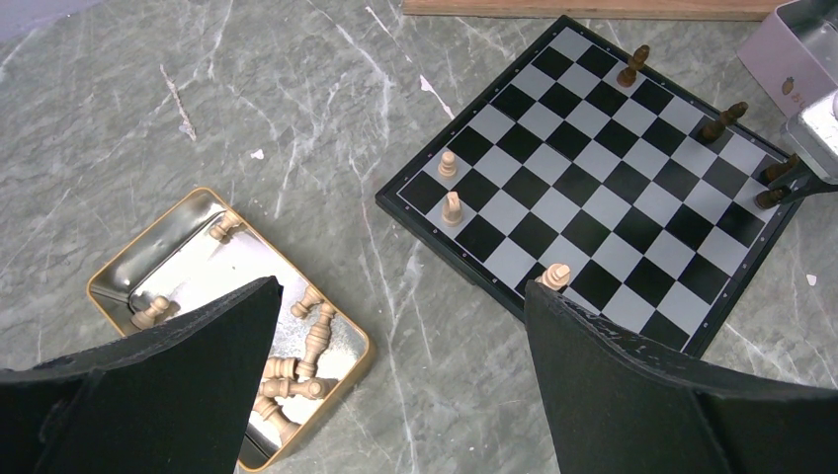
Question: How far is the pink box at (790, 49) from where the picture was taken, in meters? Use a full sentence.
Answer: Relative to the camera, the pink box at (790, 49) sits at a depth of 0.394 meters.

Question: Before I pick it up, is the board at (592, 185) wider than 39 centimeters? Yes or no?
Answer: No

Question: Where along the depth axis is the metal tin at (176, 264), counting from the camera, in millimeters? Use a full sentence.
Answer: In camera coordinates, the metal tin at (176, 264) has a depth of 361 millimeters.

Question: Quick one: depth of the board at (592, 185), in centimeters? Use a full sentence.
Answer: The z-distance from the camera to the board at (592, 185) is 37.3 centimeters.

